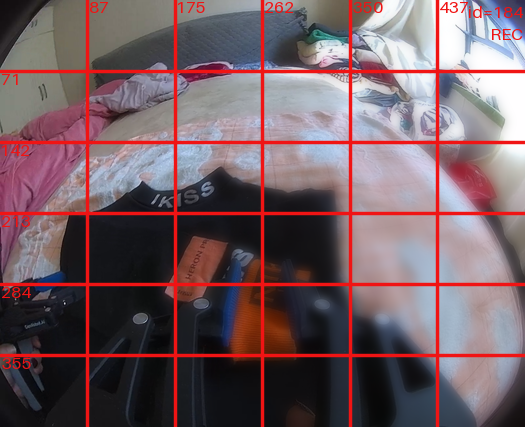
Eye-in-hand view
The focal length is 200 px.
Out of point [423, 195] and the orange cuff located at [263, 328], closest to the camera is the orange cuff located at [263, 328].
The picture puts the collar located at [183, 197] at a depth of 25.4cm.
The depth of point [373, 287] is 16.5cm.
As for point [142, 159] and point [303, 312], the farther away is point [142, 159].
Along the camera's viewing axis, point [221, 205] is 24.6cm out.
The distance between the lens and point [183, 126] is 47.7cm.
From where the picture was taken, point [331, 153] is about 32.8cm away.
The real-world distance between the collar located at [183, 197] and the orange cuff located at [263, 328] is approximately 19.1cm.
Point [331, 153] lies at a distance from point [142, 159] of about 38.0cm.
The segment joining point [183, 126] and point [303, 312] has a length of 54.0cm.
